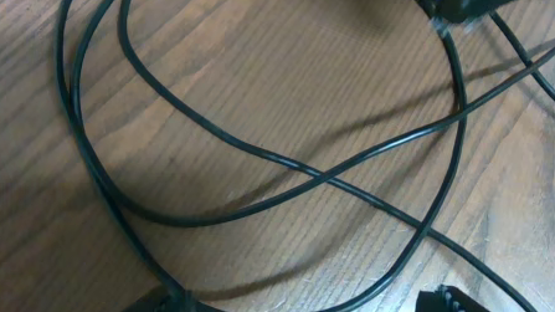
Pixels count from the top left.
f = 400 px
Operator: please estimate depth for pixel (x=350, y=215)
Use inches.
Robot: The distance from the camera to pixel (x=350, y=215) is 8.6 in.
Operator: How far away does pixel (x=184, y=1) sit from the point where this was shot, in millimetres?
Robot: Relative to the camera, pixel (x=184, y=1) sits at a depth of 249 mm.
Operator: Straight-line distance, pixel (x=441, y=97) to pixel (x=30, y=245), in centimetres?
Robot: A straight line from pixel (x=441, y=97) to pixel (x=30, y=245) would be 23.9 cm long.
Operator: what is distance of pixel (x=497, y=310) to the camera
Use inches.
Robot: From the lens, pixel (x=497, y=310) is about 8.3 in away.
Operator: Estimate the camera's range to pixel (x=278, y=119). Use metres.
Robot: The camera is separated from pixel (x=278, y=119) by 0.232 m.
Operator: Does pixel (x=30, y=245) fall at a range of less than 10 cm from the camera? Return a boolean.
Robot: False
